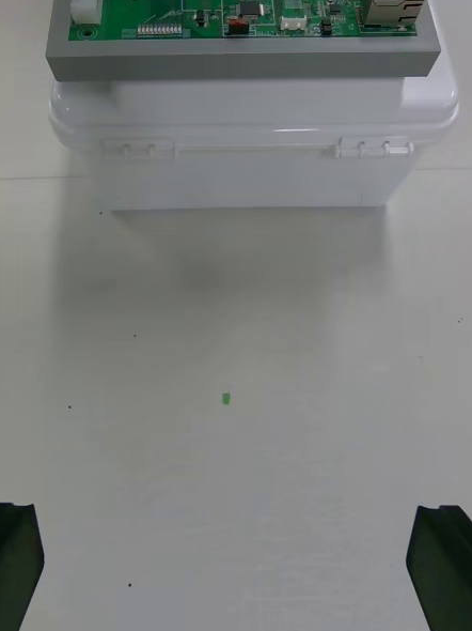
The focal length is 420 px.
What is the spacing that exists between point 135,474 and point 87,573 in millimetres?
65

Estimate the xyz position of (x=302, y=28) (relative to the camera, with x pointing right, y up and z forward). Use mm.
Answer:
(33, 142, 205)

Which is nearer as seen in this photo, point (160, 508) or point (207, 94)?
point (207, 94)

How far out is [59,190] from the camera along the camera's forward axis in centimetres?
35.2

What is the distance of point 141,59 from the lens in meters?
0.201

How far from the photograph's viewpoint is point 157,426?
0.967 ft

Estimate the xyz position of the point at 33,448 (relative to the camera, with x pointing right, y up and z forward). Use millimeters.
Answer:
(-139, -92, 285)

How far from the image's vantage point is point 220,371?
309 mm

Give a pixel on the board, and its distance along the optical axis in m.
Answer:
(247, 10), 0.208 m

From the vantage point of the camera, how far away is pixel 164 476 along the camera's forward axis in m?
0.284

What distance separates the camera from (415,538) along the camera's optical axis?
97 millimetres

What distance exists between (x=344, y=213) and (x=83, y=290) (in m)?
0.222

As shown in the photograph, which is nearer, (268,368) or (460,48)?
(268,368)

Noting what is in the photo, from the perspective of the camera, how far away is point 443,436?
0.299 m

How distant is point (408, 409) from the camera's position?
30.5cm

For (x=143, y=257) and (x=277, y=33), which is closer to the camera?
(x=277, y=33)

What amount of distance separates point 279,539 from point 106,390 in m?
0.155

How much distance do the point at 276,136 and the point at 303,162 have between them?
3.7 cm
